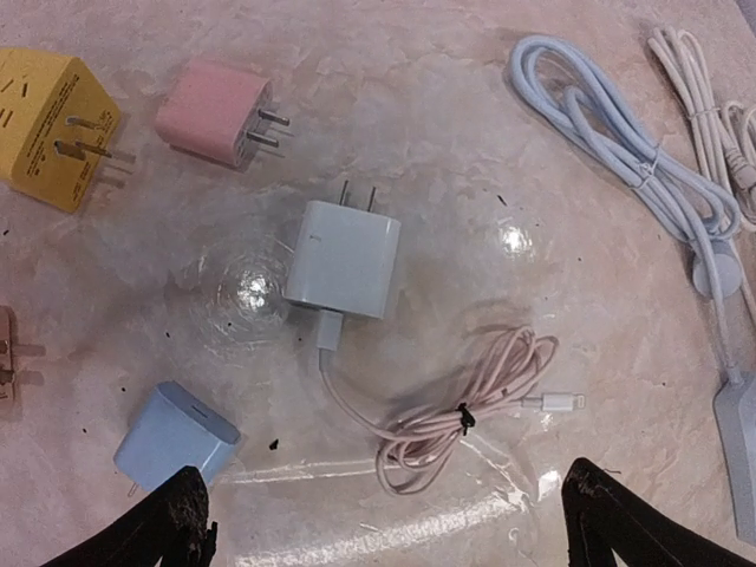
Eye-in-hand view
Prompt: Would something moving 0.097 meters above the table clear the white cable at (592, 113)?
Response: Yes

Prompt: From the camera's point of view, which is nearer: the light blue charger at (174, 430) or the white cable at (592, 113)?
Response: light blue charger

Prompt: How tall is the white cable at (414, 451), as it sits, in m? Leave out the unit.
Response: 0.018

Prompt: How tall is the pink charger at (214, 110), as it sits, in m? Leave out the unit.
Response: 0.027

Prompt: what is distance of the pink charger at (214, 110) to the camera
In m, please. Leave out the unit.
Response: 0.163

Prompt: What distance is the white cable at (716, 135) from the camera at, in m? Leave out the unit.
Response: 0.225

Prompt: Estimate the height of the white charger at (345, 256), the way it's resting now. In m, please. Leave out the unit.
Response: 0.027

